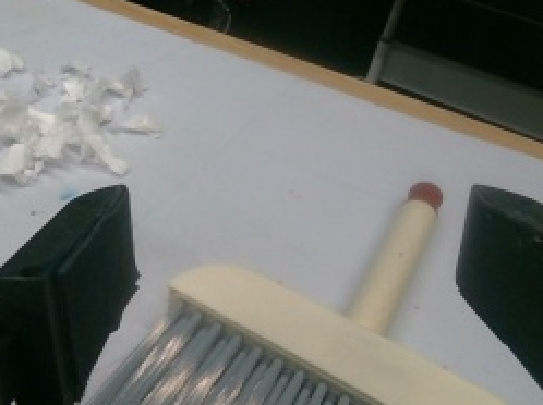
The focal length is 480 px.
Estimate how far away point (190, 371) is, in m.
0.19
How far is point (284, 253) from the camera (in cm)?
26.4
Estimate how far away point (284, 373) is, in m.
0.19
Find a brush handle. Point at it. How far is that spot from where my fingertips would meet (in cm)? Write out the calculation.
Where the fingertips would meet: at (296, 227), depth: about 11.2 cm
Brush handle: at (387, 281), depth: about 24.3 cm
Ahead = object depth - fingertip depth = 24.3 - 11.2 = 13.1 cm
Right of the fingertips: about 5.7 cm
Down from the fingertips: about 3.6 cm
Distance = sqrt(ahead^2 + right^2 + down^2) = sqrt(13.1^2 + 5.7^2 + 3.6^2) = 14.7 cm
